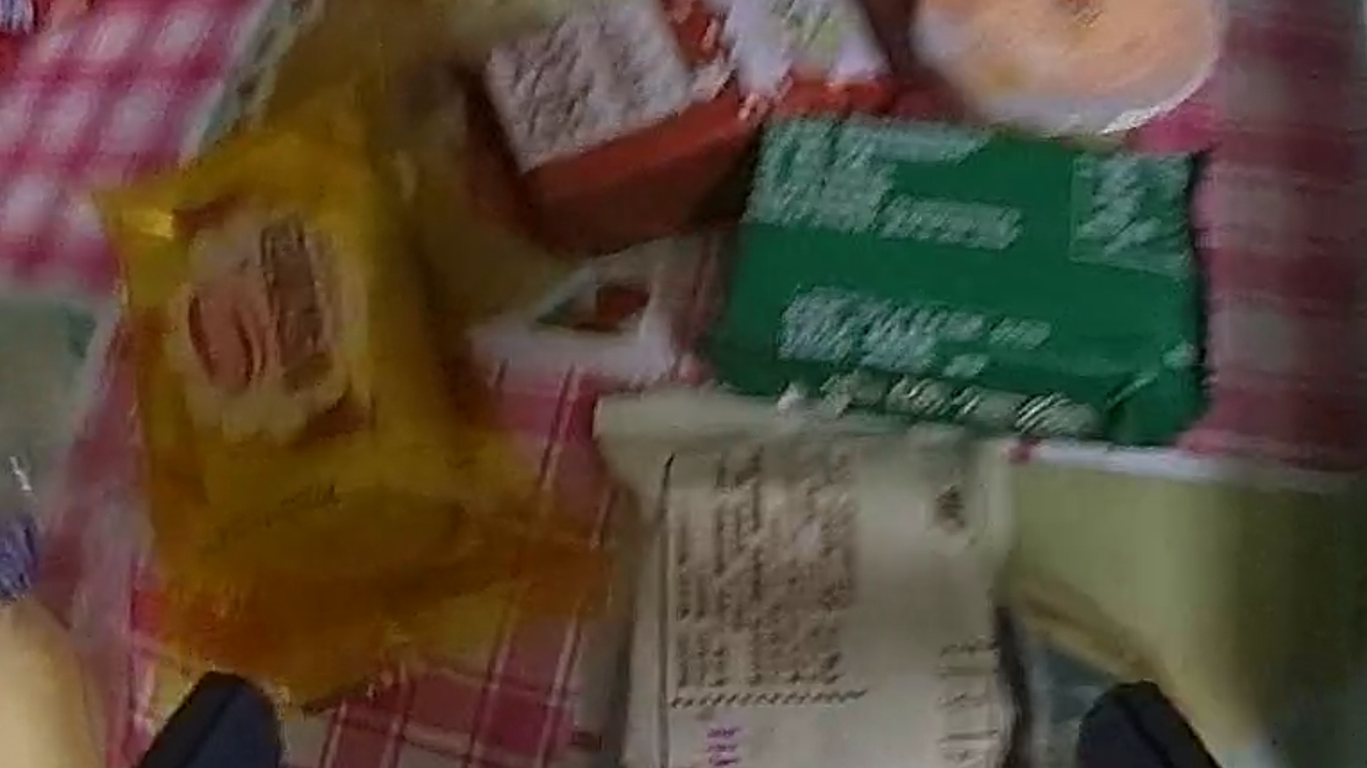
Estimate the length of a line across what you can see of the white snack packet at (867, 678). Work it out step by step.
True size ≈ 5.3 cm
Endpoints: (625, 660), (1011, 690)
Size in pixels = √((1011 − 625)² + (690 − 660)²) = 387 px
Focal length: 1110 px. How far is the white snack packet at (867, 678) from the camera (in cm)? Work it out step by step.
Distance from the camera = focal length × true size ÷ size in pixels = 1110 × 5.3 ÷ 387 = 15.2 cm
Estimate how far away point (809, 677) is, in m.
0.14
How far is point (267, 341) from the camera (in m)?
0.16
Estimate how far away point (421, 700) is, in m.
0.17
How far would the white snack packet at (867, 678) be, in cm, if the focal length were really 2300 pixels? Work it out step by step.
Distance from the camera = focal length × true size ÷ size in pixels = 2300 × 5.3 ÷ 387 = 31.5 cm
